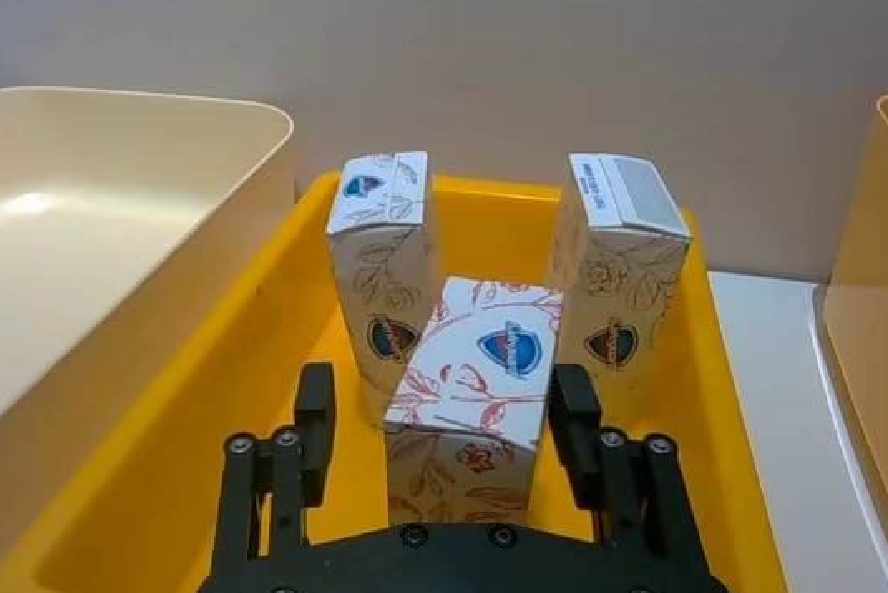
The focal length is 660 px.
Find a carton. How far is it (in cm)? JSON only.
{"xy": [462, 422], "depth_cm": 14.9}
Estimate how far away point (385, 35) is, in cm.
36.4
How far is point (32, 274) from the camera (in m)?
0.390
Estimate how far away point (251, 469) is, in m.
0.140
